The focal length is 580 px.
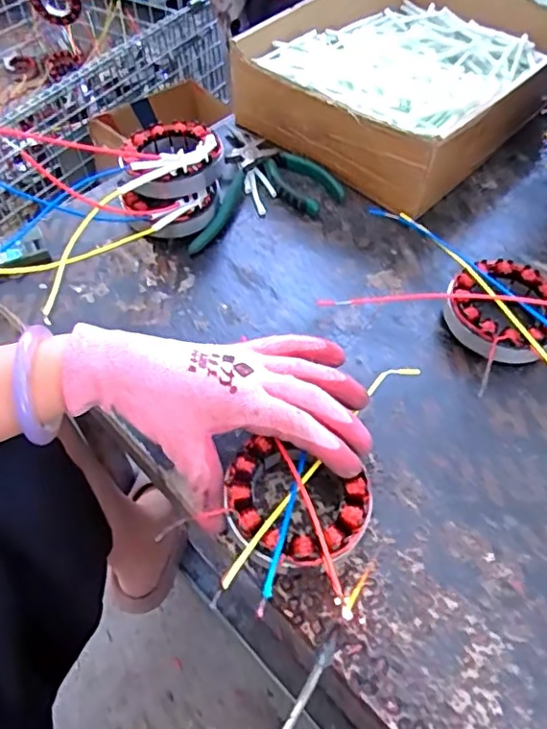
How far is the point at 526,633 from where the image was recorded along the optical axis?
33.8 centimetres

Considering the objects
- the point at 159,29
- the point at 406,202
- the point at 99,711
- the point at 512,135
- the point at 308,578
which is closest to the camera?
the point at 308,578

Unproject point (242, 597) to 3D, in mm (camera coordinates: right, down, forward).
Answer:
(-37, 277, 717)

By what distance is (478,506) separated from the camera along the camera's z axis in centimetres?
37.9

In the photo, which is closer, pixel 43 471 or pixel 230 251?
pixel 43 471

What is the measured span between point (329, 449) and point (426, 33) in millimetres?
542

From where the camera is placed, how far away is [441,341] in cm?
45.4

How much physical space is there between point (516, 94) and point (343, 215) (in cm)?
19.0

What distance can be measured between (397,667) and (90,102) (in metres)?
1.144

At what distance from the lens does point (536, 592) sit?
35.0cm

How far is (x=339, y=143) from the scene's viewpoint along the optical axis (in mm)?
521

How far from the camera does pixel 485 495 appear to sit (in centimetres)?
38.4

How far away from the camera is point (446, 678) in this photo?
32.4 centimetres

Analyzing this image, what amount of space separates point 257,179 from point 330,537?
13.68 inches

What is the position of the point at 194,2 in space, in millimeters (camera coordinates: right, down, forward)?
(-169, -774, 1174)

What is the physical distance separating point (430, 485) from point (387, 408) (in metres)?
0.061

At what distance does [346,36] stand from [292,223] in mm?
251

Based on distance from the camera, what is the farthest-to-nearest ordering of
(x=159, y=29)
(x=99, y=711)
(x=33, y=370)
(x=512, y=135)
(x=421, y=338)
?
(x=159, y=29), (x=99, y=711), (x=512, y=135), (x=421, y=338), (x=33, y=370)

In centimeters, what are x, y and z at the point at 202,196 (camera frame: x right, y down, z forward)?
(-6.0, -14.4, 48.3)

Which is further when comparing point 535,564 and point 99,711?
point 99,711

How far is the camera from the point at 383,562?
1.173 feet

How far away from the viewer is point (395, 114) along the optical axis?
49.7cm

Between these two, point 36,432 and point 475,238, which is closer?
point 36,432
